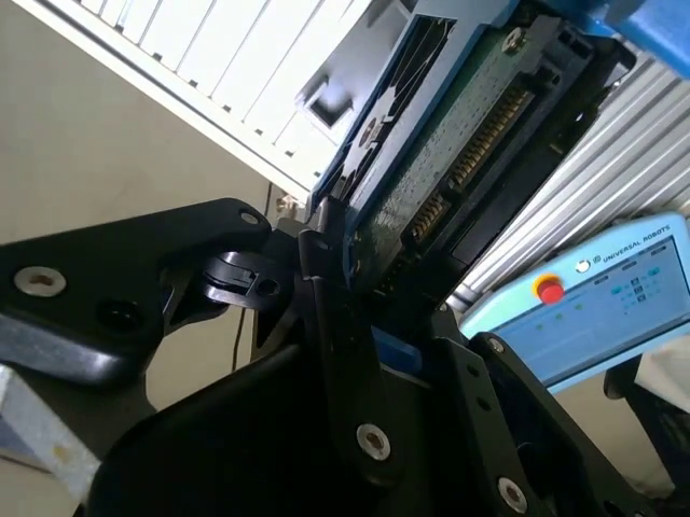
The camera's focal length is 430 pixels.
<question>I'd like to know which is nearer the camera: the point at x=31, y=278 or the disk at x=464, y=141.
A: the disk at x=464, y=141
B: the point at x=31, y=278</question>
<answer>B</answer>
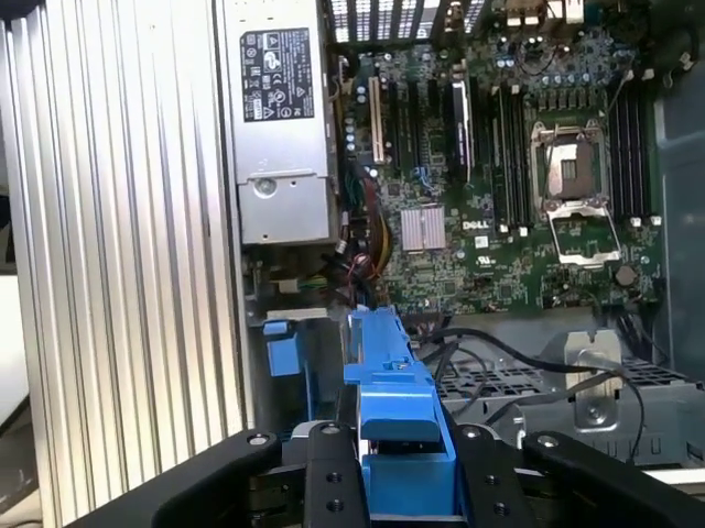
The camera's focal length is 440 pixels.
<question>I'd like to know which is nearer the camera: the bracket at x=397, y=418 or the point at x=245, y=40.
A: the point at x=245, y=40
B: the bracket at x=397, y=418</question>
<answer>B</answer>
